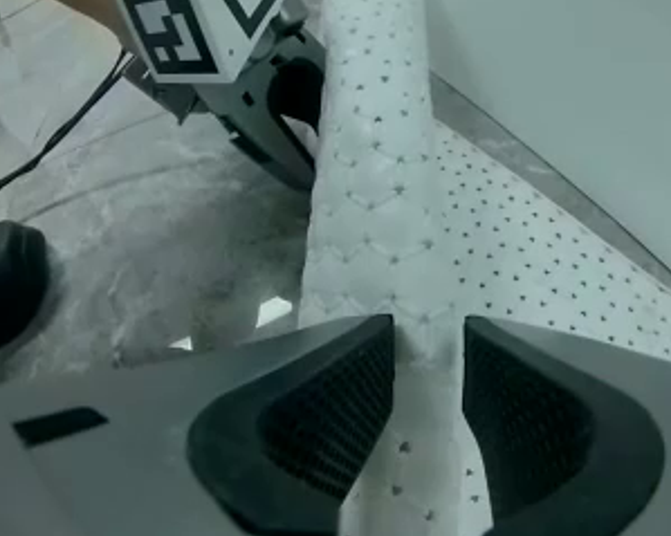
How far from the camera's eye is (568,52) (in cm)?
17.1

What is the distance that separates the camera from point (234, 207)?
0.289 metres

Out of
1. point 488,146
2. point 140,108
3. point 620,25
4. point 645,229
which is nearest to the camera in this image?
point 620,25

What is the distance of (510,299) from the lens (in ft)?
0.701

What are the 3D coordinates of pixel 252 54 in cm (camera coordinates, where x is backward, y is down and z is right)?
(-17.9, -12.1, -5.6)

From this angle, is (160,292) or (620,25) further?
(160,292)

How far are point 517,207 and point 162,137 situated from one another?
0.368 metres

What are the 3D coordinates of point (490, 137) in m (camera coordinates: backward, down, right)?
(-0.286, -0.119, 0.147)

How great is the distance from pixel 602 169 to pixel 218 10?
0.281m

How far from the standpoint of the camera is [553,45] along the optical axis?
18.0cm

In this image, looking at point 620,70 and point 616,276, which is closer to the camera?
point 620,70

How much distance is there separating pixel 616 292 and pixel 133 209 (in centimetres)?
39.8

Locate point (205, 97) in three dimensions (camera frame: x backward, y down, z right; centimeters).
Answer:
(-18.9, -9.6, -8.3)

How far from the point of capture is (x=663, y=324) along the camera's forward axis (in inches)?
6.87

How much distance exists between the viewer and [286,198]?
284 millimetres

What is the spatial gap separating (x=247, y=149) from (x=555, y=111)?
0.245m

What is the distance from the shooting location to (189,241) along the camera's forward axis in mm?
280

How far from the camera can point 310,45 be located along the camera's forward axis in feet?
0.742

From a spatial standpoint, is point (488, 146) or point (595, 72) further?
point (488, 146)

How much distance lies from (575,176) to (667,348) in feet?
0.504

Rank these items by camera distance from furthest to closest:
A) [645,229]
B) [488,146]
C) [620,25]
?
[488,146] → [645,229] → [620,25]

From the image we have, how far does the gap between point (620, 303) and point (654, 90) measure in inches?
5.76

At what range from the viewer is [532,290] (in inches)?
8.32
